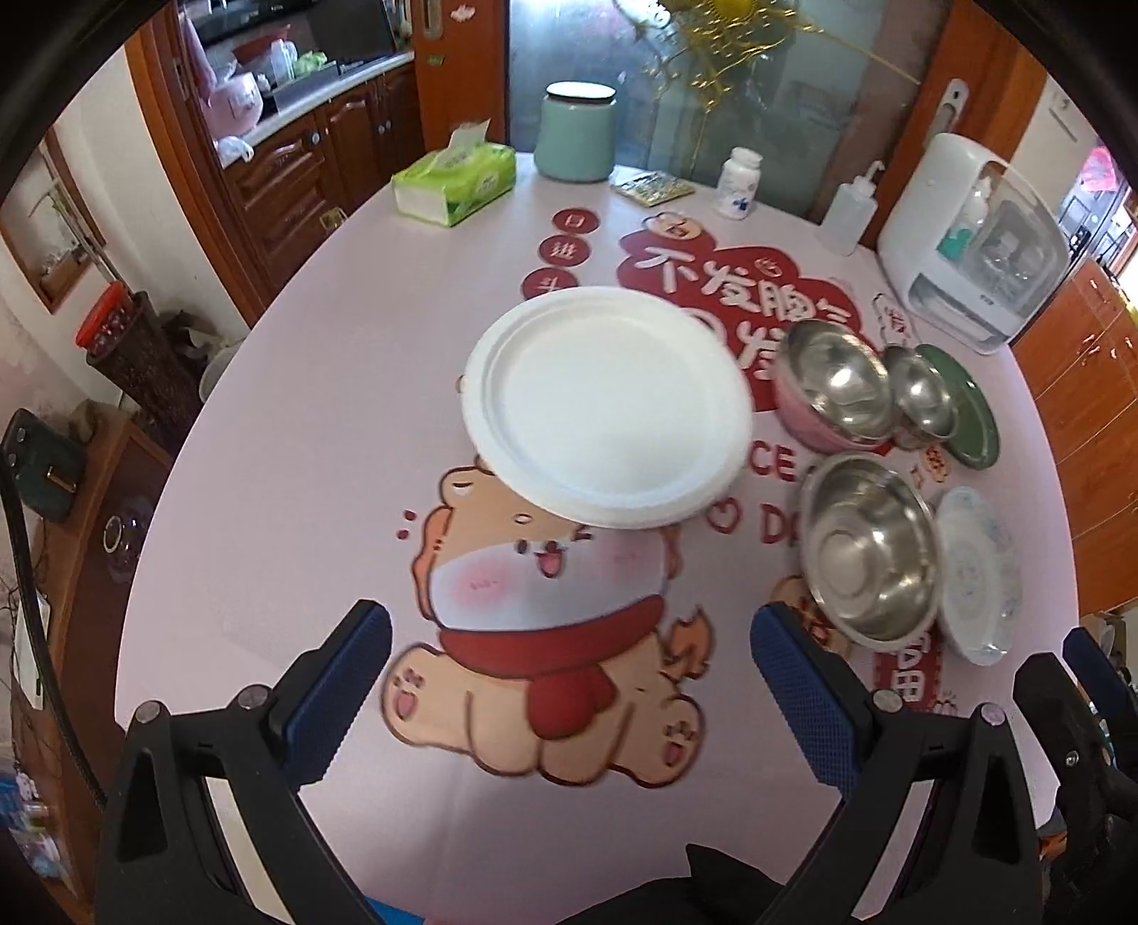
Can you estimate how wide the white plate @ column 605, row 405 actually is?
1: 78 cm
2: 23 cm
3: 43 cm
2
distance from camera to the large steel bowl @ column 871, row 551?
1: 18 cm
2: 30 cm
2
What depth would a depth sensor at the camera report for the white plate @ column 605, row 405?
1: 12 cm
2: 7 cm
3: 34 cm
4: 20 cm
3
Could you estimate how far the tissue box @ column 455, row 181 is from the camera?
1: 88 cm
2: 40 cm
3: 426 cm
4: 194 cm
2
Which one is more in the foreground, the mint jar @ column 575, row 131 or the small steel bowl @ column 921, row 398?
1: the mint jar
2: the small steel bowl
2
